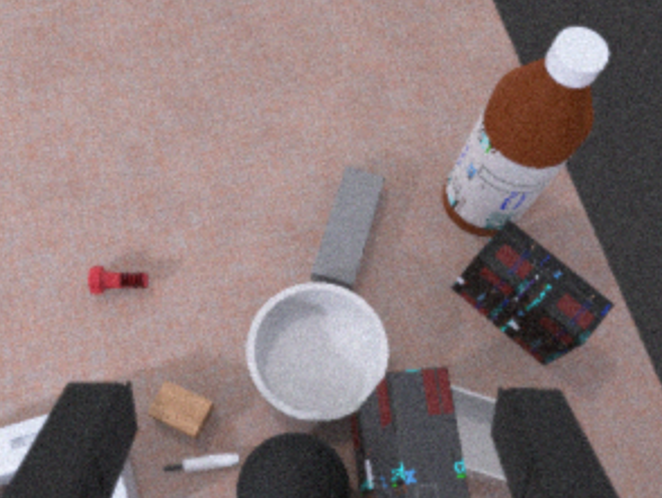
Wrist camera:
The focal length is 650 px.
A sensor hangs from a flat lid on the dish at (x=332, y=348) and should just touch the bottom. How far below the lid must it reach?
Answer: around 2.7 cm
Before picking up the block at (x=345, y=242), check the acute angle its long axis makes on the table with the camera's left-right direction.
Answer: around 74 degrees
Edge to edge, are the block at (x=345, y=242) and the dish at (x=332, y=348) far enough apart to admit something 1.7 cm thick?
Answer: no
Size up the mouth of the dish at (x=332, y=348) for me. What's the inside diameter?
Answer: around 8.6 cm
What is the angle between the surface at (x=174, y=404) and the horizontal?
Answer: around 0 degrees
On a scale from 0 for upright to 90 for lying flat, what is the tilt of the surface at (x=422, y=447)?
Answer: around 90 degrees
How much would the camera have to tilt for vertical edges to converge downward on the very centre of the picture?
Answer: around 24 degrees
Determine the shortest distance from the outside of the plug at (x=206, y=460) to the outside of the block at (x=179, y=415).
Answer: around 1.2 cm
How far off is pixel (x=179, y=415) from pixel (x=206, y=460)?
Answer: around 3.5 cm
